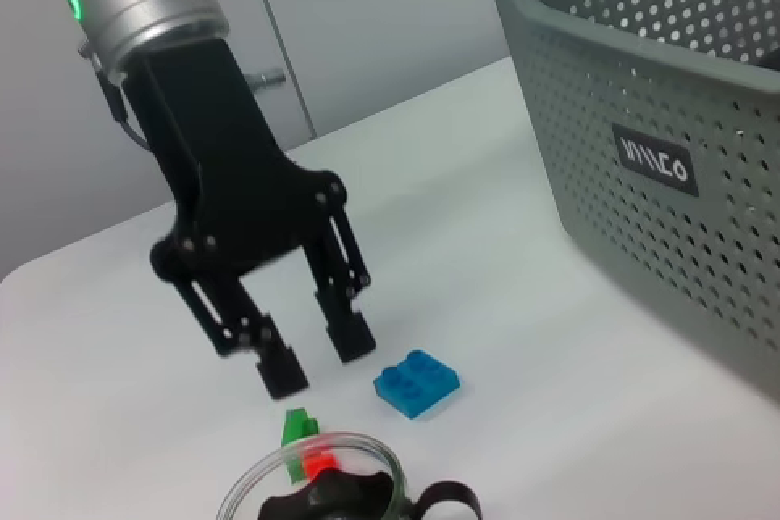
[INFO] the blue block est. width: 3 cm
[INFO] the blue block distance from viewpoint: 50 cm
